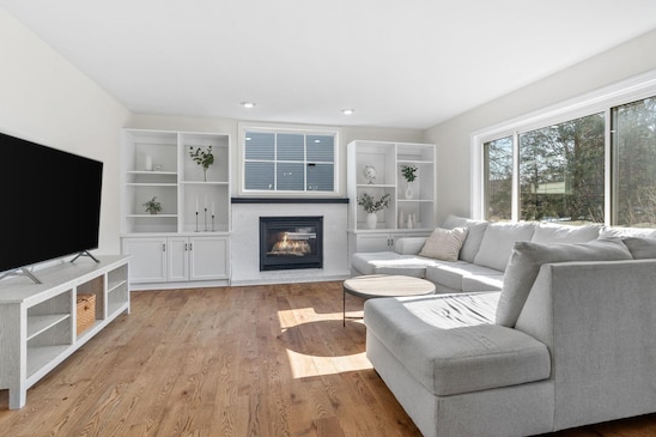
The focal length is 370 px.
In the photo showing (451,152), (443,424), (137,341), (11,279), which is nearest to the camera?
(443,424)

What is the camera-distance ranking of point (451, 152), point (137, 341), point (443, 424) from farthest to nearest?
point (451, 152) > point (137, 341) > point (443, 424)

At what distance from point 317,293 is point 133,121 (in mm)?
3319

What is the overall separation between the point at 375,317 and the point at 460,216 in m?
3.32

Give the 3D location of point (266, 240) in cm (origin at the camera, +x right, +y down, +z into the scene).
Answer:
(-86, 30, 520)

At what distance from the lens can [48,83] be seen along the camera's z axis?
293 cm

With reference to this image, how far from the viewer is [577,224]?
3369 mm

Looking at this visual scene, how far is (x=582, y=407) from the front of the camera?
5.23 ft

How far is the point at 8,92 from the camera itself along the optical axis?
249cm

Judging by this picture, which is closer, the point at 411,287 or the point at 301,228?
the point at 411,287

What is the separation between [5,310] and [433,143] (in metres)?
5.23

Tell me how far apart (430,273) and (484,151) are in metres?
1.94

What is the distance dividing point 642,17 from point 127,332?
14.8 feet

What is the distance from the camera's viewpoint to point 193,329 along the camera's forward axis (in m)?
3.20

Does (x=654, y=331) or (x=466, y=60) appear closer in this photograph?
(x=654, y=331)

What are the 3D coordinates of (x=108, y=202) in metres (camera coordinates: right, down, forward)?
(-2.42, -0.18, 4.11)

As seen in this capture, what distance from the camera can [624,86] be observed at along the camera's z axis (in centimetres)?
275

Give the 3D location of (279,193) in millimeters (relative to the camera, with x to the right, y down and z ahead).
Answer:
(-713, -379, 5443)

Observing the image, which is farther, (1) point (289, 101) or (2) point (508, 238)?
(1) point (289, 101)

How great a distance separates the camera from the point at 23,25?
257 cm

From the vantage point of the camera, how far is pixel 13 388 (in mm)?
1989

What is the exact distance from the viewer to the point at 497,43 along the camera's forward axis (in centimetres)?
274

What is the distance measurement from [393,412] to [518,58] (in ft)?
9.53
